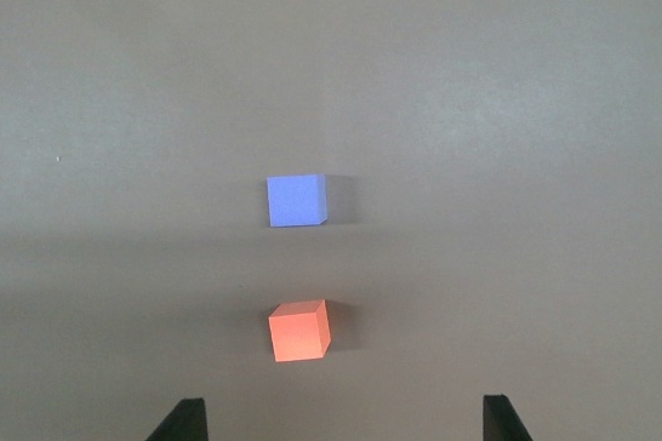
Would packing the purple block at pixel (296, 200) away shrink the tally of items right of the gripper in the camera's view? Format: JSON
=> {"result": "no"}
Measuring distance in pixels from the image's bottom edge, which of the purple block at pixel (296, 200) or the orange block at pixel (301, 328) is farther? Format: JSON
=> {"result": "the purple block"}
